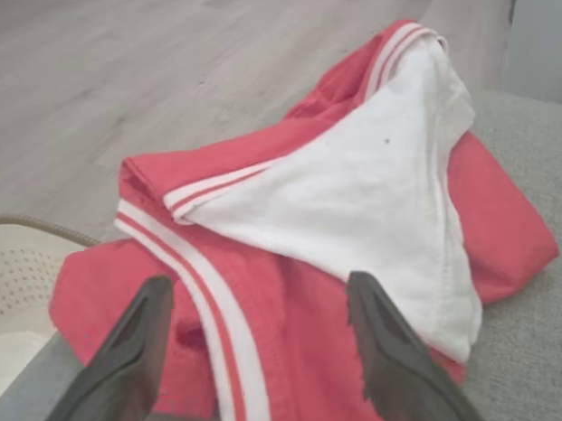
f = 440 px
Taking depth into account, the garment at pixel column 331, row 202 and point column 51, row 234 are 45.0 cm apart.
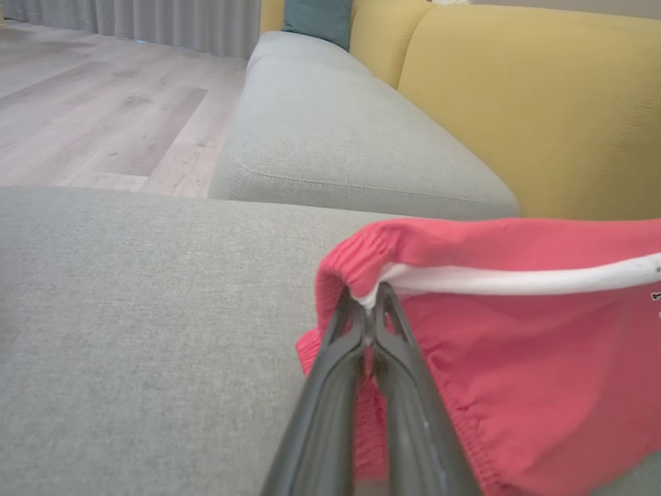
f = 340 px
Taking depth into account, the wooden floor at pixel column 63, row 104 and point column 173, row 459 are 185.4 cm apart.
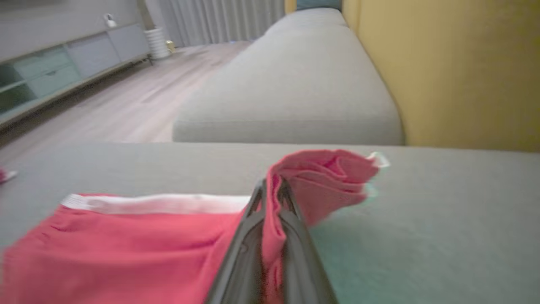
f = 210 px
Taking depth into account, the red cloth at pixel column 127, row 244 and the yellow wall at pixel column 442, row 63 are 49.2 cm apart.
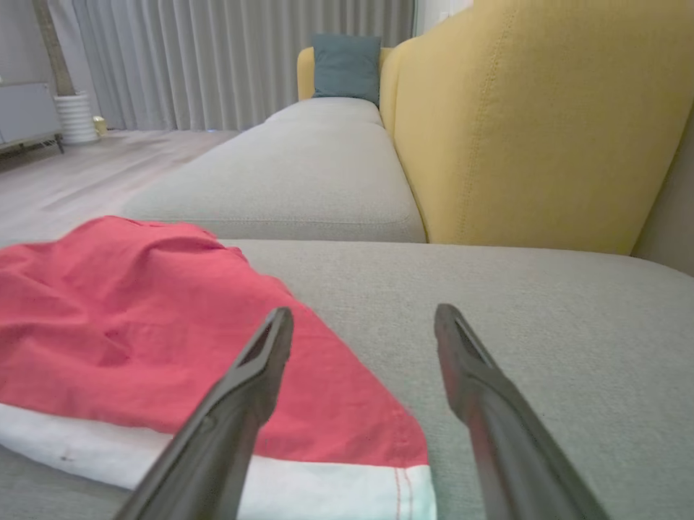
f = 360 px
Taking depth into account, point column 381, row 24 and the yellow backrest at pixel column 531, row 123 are 334.6 cm apart.
